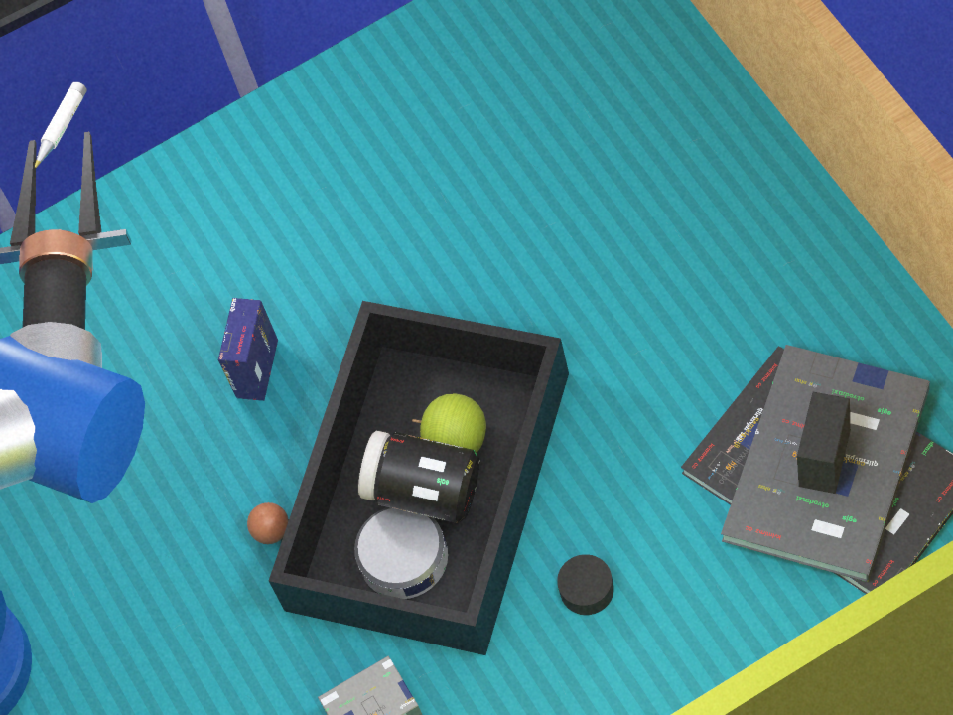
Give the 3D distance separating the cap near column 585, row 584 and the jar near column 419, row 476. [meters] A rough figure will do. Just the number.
0.2
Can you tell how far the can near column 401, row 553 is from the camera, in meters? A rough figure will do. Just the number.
2.5
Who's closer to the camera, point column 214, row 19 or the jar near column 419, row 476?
jar near column 419, row 476
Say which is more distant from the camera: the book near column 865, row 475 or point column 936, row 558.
book near column 865, row 475
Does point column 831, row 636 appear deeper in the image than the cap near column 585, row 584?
no
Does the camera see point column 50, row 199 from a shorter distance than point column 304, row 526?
no
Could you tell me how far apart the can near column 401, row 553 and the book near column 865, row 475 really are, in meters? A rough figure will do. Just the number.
0.4
